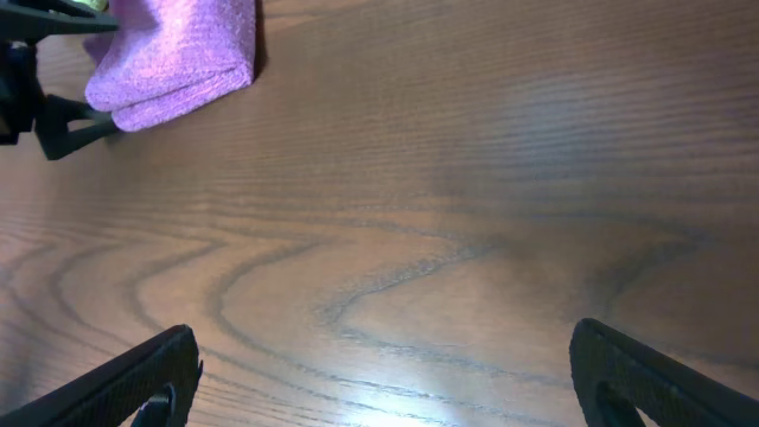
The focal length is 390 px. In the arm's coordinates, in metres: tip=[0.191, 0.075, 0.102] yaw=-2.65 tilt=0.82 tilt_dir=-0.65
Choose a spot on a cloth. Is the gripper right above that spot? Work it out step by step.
Cloth: at (174, 58)
Where the gripper would land: (469, 342)
Error right in the image ≈ -0.204 m
Error up in the image ≈ 0.206 m
Image right, in the arm's axes = (cos(yaw), sin(yaw)) = (cos(-2.65), sin(-2.65)) = (-0.882, -0.472)
Image up, in the arm's axes = (-sin(yaw), cos(yaw)) = (0.472, -0.882)
Move = error right × image right + error up × image up = -0.204 × (-0.882, -0.472) + 0.206 × (0.472, -0.882) = (0.277, -0.085) m
Target = tip + move = (0.191, 0.075) + (0.277, -0.085) = (0.468, -0.010) m
Distance to move = √(0.277² + (-0.085)²) = 0.290 m
Lined up (within 0.02 m)? 0.290 ≥ 0.02, so no
